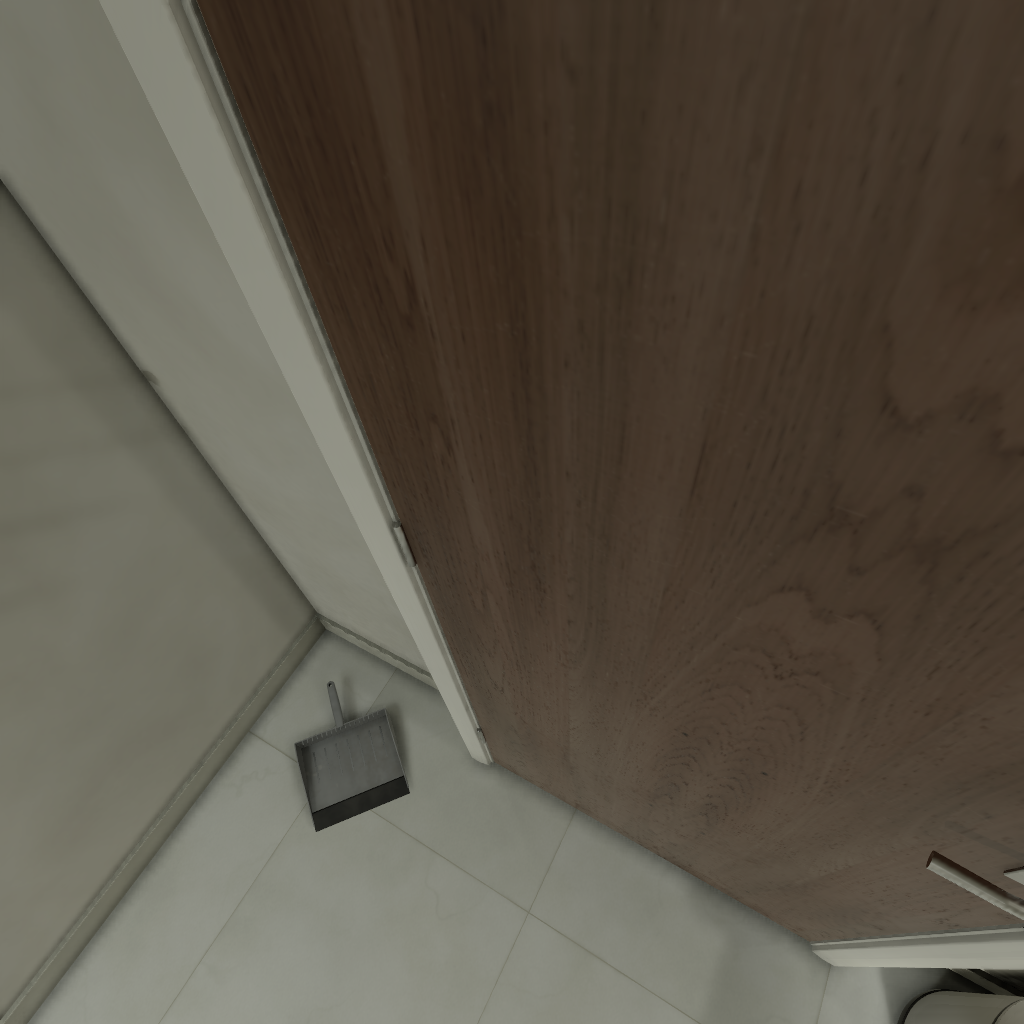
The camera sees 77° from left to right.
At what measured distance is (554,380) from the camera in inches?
16.66

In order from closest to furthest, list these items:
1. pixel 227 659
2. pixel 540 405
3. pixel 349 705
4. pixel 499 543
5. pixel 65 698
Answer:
pixel 540 405 → pixel 499 543 → pixel 65 698 → pixel 227 659 → pixel 349 705

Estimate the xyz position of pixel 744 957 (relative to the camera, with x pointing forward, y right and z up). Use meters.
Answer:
(1.365, 0.495, -0.948)

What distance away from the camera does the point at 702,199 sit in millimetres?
284

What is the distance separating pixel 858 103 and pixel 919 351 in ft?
0.362

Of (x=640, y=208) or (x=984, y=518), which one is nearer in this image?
(x=640, y=208)

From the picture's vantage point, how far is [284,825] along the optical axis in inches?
62.46

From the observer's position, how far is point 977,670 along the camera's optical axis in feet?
1.415

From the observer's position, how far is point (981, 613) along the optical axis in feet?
1.278

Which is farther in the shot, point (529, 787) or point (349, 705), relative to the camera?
point (349, 705)

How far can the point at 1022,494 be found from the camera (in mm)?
315

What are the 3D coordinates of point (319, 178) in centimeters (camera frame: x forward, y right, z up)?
(39.1, -11.7, 20.3)

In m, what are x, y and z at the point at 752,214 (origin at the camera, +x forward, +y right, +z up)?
(0.278, 0.104, 0.129)

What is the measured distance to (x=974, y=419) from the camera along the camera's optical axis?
0.979 feet

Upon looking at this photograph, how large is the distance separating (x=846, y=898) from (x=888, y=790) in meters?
0.496

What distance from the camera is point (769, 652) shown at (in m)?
0.548

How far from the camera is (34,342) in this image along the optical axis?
92.4 cm

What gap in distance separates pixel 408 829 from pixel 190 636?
691 mm

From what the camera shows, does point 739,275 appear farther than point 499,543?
No

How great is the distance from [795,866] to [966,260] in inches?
40.11

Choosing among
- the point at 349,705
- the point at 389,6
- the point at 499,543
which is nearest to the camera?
the point at 389,6

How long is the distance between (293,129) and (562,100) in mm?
179

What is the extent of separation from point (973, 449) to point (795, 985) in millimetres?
1485
